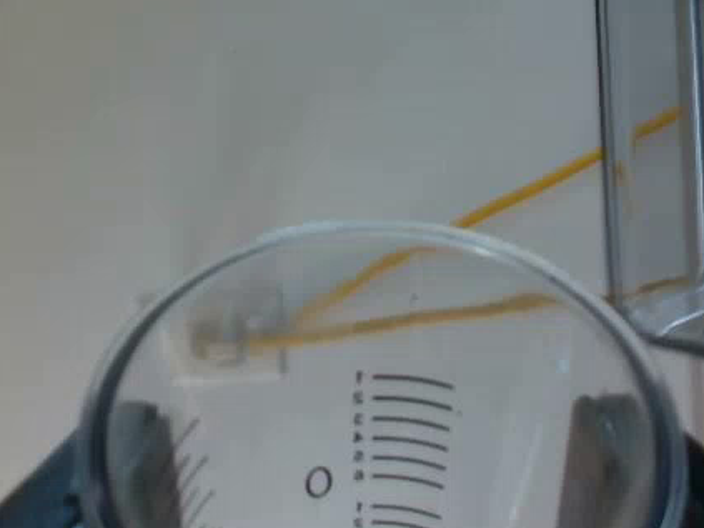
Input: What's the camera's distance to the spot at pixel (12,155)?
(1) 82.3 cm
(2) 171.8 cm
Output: 1
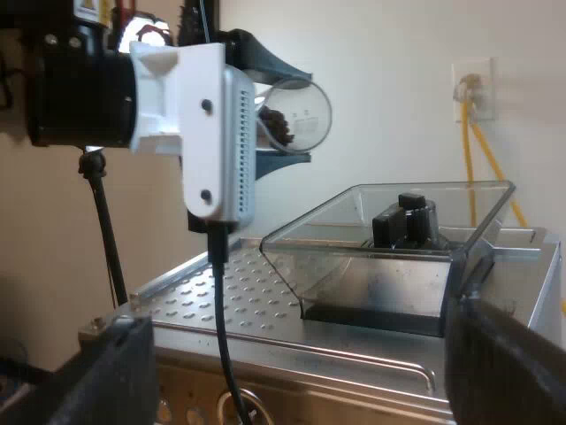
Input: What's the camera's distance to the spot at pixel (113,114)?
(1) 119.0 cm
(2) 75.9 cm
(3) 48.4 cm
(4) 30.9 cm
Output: 4
